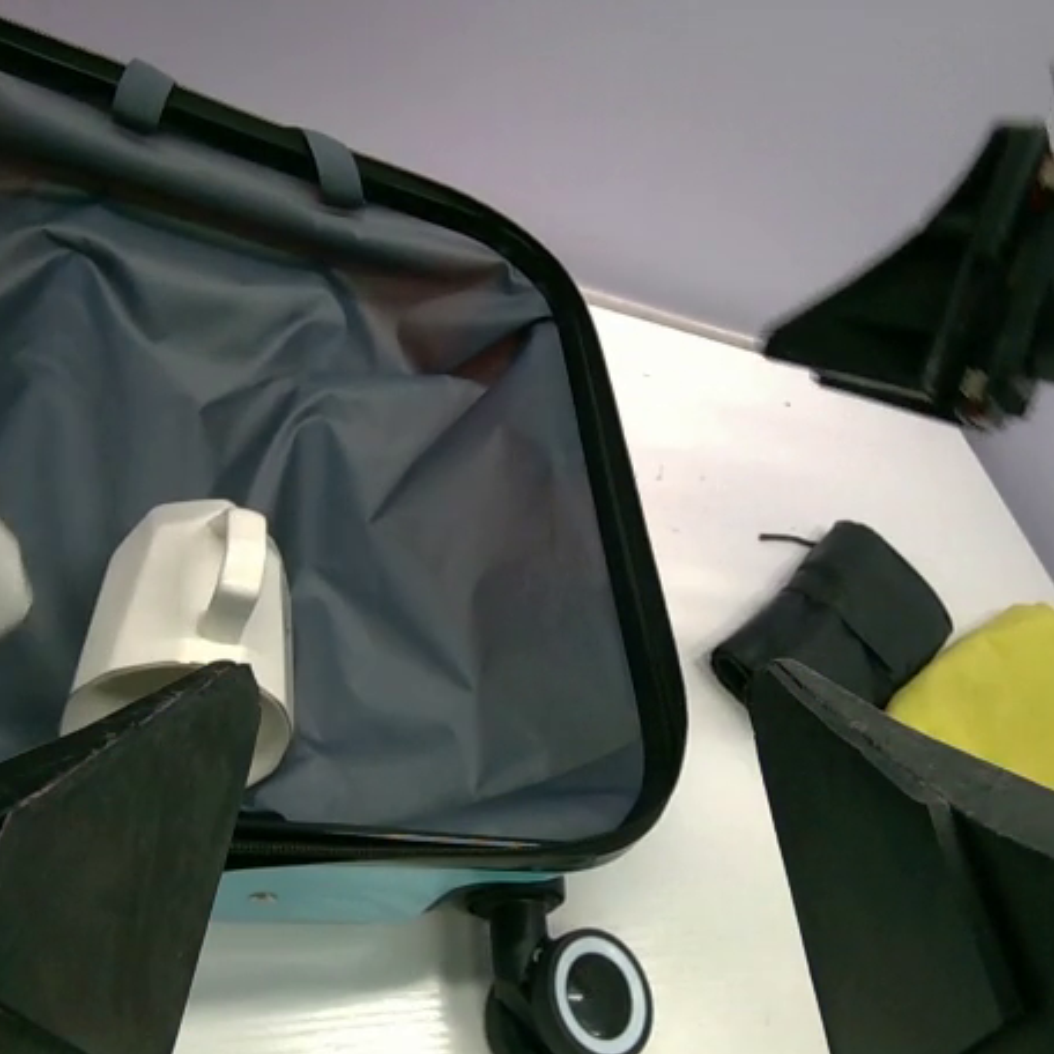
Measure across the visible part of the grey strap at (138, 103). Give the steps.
Actual span ≈ 3.4 cm
Edge pixels: (127, 126), (156, 68)
Apparent span = √((156 − 127)² + (126 − 68)²) = 65 px
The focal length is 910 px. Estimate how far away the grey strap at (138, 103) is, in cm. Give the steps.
Distance from the camera = focal length × actual span ÷ apparent span = 910 × 3.4 ÷ 65 = 47.6 cm
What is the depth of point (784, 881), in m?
0.51
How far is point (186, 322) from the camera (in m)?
0.52
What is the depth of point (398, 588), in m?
0.48
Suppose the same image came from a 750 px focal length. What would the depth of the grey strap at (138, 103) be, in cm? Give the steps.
Distance from the camera = focal length × actual span ÷ apparent span = 750 × 3.4 ÷ 65 = 39.2 cm
